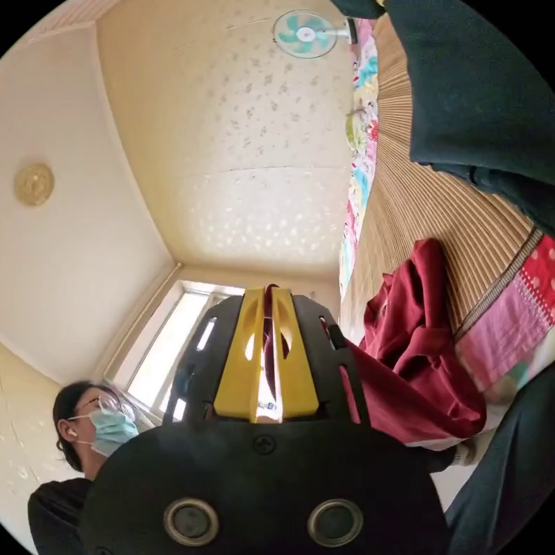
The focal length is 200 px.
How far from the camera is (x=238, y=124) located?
1503mm

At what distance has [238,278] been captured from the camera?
275.2cm

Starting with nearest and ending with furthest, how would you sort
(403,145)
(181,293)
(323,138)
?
1. (403,145)
2. (323,138)
3. (181,293)

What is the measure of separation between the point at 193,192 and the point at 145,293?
1.731 m

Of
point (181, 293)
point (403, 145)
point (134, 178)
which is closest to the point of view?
point (403, 145)

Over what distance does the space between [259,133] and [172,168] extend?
1120mm

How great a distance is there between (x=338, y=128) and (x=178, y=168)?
5.696ft

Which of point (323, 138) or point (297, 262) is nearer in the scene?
point (323, 138)

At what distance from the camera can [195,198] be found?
2.165m

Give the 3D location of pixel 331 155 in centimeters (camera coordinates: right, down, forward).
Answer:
(50.1, -110.5, 156.3)

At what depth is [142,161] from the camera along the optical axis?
1860 millimetres

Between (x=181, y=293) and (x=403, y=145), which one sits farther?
(x=181, y=293)

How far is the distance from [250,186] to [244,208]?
0.971 ft

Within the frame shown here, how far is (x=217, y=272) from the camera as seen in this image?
2.885m

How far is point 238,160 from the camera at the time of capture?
1.768m

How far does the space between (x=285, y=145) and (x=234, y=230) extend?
120.5 centimetres

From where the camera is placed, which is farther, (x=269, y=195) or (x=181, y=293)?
(x=181, y=293)

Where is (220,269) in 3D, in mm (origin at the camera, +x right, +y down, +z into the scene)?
(-872, -135, 2928)

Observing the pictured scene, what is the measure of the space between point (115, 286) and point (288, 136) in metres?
2.732

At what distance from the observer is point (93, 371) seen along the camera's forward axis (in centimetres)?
172.5

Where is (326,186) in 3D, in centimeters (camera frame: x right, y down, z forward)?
(48.8, -89.3, 179.0)

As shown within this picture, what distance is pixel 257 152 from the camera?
1.682 meters

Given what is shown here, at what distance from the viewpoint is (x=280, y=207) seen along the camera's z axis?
2.073 m
